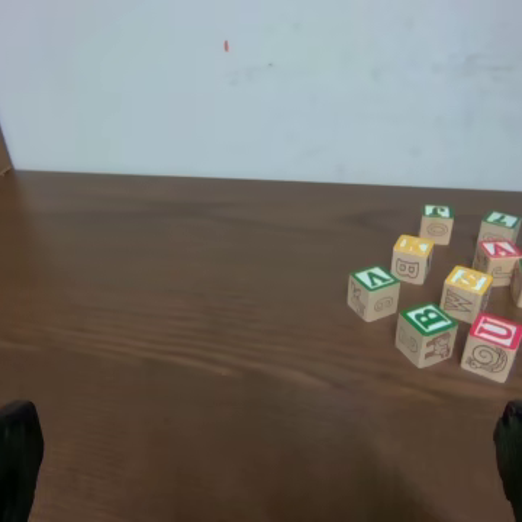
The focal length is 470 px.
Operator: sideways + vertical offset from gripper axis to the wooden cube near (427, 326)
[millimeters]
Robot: Right: 111 mm and down: 109 mm
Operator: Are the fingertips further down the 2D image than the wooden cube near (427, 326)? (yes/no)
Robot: Yes
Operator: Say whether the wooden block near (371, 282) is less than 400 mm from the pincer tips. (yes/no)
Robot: Yes
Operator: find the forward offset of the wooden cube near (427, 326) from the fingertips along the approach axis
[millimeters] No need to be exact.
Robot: 199 mm
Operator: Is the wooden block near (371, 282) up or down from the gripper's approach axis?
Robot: Down
